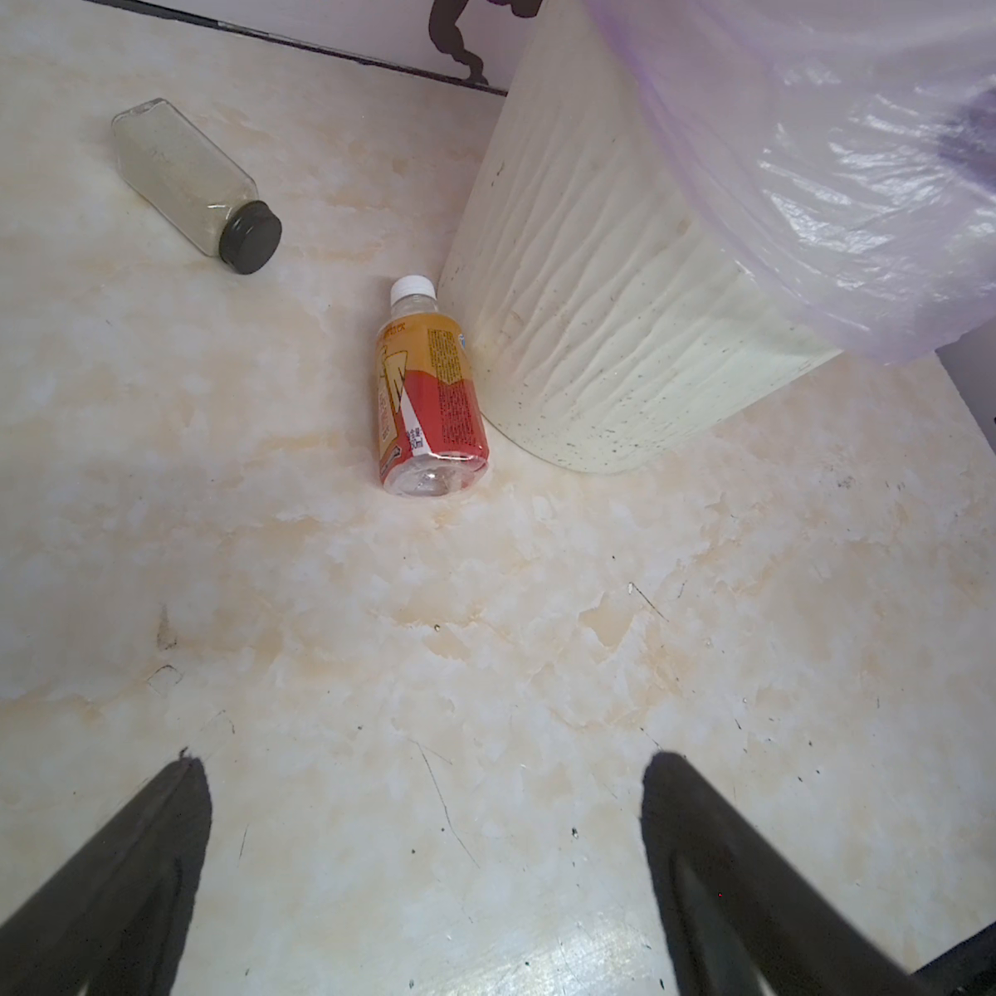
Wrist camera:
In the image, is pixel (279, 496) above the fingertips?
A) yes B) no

A

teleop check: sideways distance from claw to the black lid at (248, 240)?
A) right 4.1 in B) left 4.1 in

B

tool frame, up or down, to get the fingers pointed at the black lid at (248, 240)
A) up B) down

A

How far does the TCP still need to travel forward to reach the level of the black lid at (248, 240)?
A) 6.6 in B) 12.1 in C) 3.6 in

B

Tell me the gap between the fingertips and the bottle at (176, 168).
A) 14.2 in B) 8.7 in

A

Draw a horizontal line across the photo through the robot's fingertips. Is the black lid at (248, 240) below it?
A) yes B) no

B

